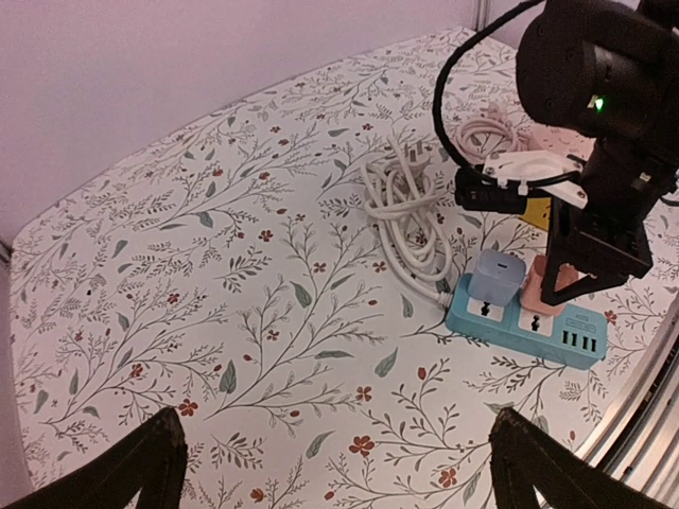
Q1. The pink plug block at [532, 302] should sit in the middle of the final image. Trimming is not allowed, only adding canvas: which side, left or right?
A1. right

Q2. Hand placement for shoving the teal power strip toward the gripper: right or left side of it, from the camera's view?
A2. right

